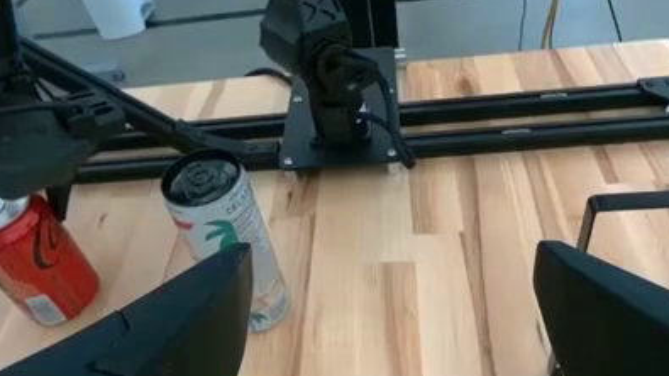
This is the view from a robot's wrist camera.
(1) Is the red can at (x=26, y=249) located on the left relative to the gripper in this image?
Solution: Yes.
(2) Is the red can at (x=26, y=249) beyond where the jaws end up after a 0.6 m advance along their pointing direction?
Solution: No.
